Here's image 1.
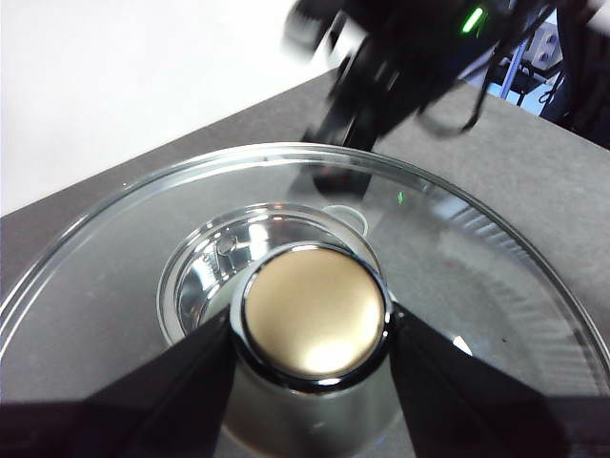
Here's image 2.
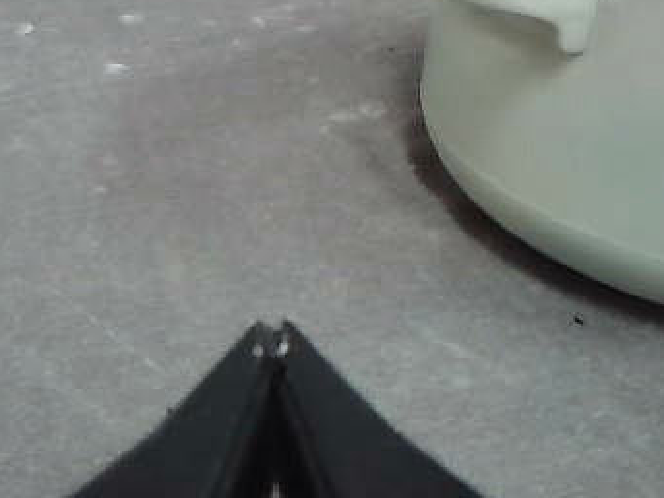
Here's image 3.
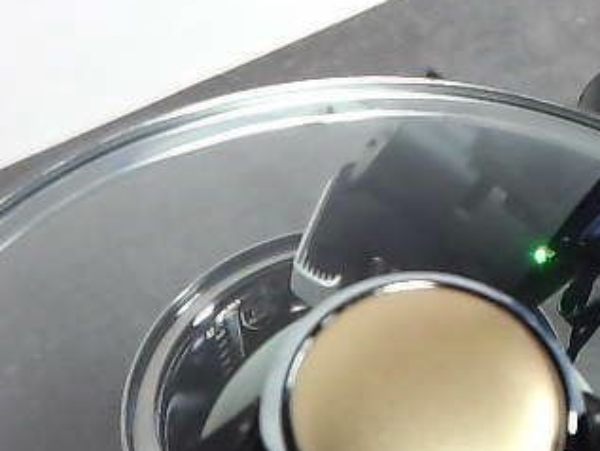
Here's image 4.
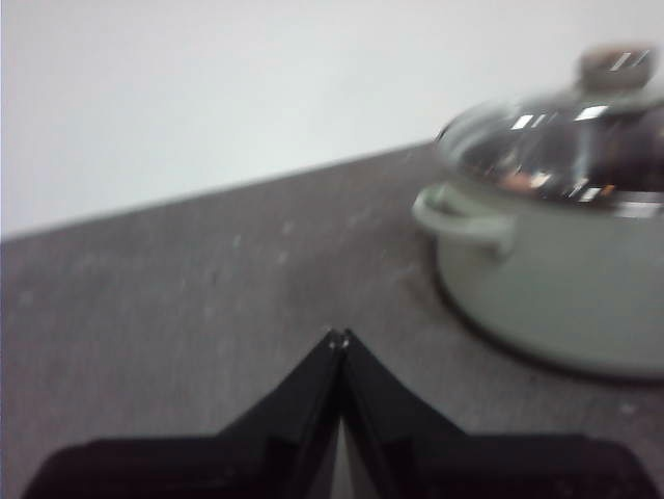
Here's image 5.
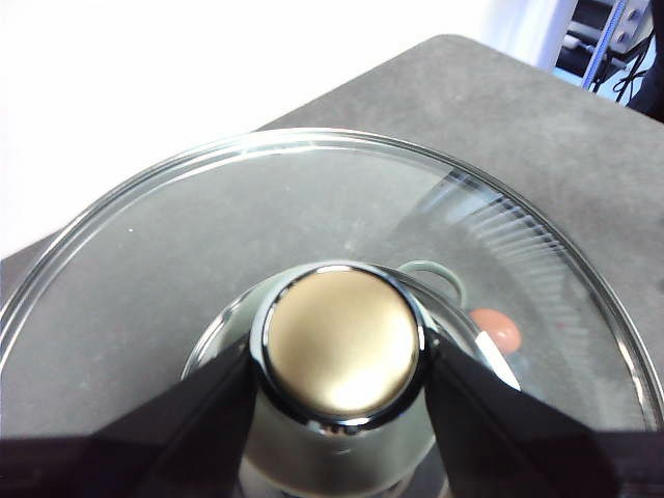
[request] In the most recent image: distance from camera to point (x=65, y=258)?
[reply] 0.21m
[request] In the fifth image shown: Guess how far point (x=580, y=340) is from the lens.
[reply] 0.52m
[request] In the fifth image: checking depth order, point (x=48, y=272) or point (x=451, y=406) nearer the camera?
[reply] Point (x=451, y=406)
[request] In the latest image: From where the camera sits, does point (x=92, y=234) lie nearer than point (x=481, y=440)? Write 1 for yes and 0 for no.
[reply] 0
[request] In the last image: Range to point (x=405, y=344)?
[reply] 0.11m
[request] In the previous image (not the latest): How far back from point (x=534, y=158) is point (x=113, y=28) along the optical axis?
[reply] 0.19m
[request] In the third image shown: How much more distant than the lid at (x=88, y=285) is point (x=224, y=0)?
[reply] 0.68m
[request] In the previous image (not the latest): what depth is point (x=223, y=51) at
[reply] 0.67m
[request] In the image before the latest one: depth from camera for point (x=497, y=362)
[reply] 0.34m
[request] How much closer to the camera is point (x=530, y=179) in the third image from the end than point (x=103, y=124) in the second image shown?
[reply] 0.21m
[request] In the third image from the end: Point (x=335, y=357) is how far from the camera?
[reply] 0.11m
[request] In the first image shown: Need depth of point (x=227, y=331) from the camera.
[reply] 0.11m
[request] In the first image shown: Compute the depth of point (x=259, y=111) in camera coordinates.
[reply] 0.94m
